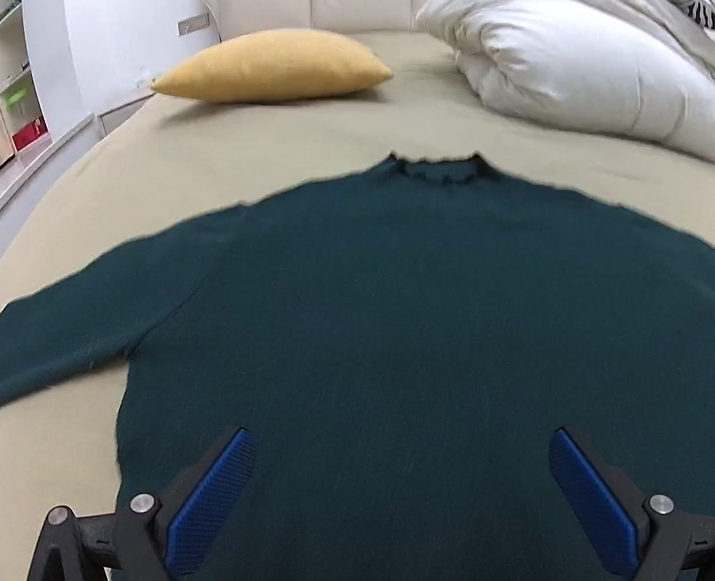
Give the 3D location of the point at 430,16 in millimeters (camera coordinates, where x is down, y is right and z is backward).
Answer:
(-588, 130, -584)

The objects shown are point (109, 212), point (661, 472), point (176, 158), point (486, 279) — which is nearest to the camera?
point (661, 472)

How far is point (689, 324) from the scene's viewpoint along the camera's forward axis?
18.2cm

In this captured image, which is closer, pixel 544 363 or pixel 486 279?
pixel 544 363

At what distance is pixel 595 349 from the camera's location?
181mm

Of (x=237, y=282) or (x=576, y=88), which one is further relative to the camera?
(x=576, y=88)

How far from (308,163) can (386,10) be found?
1.376m

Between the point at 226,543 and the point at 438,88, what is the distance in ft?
2.414

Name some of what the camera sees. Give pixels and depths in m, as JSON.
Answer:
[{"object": "bed", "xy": [108, 199], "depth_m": 0.362}]

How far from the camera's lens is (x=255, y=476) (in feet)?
0.485

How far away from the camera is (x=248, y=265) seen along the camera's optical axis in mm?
242

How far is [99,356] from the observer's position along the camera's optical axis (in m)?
0.195

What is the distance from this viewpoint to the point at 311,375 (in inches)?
7.20

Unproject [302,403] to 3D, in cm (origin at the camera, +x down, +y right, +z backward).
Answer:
(5.6, -2.8, -17.3)

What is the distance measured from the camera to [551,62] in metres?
0.372

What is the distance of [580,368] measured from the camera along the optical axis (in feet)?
0.569

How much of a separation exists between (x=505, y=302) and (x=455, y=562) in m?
0.152

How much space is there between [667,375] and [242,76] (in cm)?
65.7
